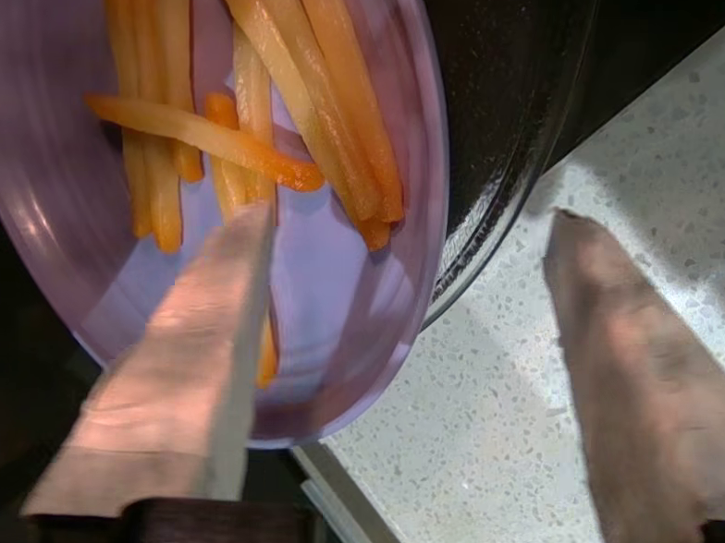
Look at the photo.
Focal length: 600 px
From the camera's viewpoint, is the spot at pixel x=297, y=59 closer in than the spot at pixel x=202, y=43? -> Yes.
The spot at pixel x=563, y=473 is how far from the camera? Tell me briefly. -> 9.0 in, roughly.
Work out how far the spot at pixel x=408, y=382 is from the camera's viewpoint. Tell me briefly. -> Maybe 10.0 in.
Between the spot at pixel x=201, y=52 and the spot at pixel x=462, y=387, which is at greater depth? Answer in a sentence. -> I'd go with the spot at pixel x=462, y=387.
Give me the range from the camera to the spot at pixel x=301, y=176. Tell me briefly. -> Around 5.8 in.
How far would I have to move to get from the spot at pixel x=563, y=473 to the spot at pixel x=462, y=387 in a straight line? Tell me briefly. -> Somewhere around 1.9 in.
